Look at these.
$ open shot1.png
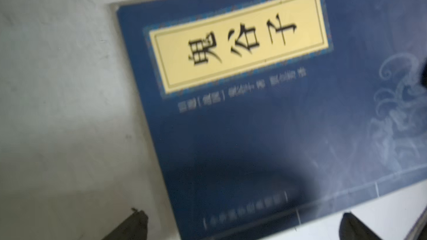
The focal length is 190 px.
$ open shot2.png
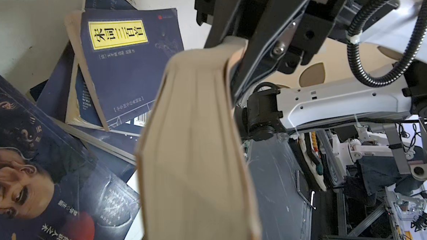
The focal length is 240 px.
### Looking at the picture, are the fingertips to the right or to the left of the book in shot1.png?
left

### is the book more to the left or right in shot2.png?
left

